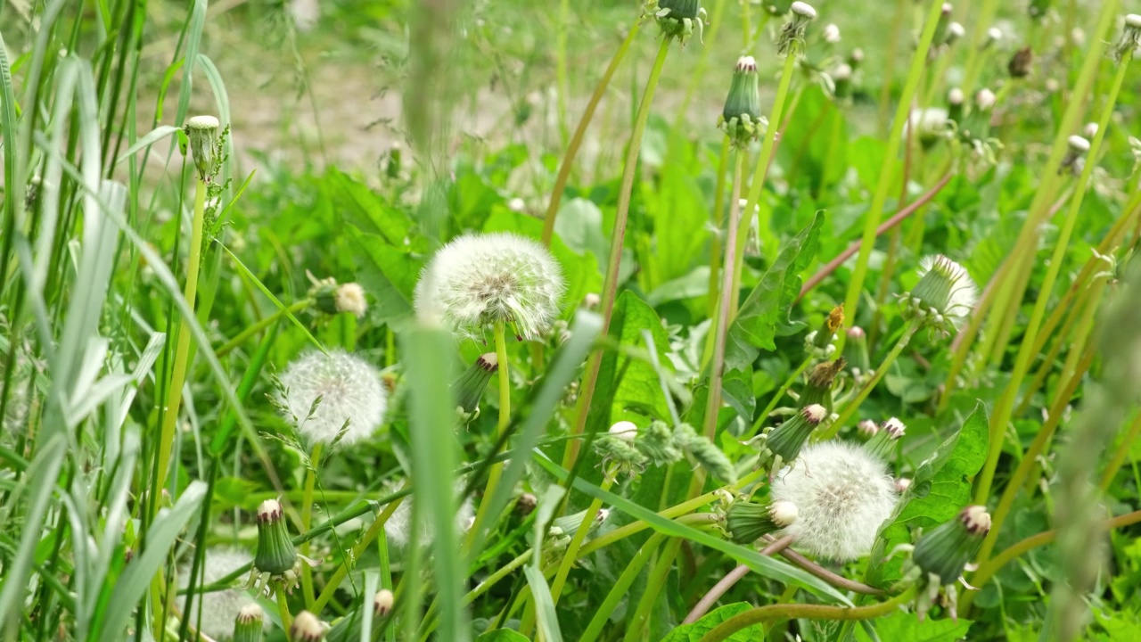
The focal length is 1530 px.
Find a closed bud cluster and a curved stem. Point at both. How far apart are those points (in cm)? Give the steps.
Closed bud cluster: pixel (946, 557), depth ≈ 38.2 cm
Curved stem: pixel (616, 247), depth ≈ 45.6 cm
Offset in the image plane ≈ 11.4 cm
Depth offset = 45.6 − 38.2 = 7.4 cm
Distance = √(offset in the image plane² + depth offset²) = √(11.4² + 7.4²) = 13.6 cm
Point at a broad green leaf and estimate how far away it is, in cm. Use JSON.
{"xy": [933, 492], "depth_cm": 46.1}
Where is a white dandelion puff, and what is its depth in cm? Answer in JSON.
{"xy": [491, 284], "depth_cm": 43.5}
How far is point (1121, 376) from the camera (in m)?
0.27
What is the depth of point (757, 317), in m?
0.49
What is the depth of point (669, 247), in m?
0.72
